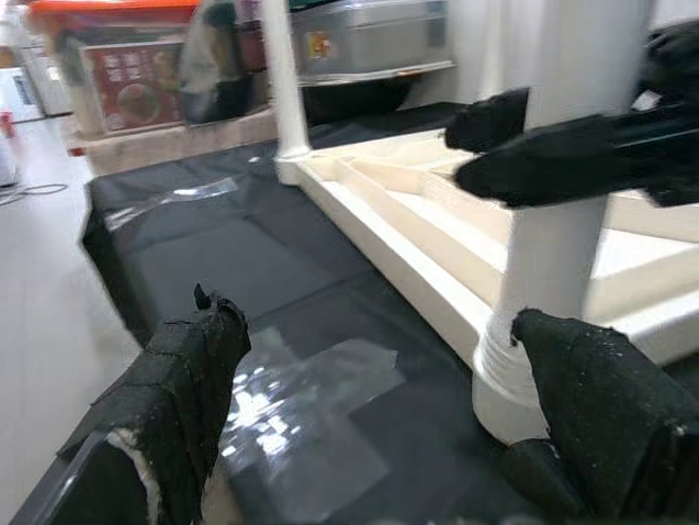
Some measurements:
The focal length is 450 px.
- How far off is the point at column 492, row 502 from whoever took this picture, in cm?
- Around 21.2 cm.
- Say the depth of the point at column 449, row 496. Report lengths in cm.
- Around 21.7 cm.
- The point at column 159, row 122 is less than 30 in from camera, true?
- No.
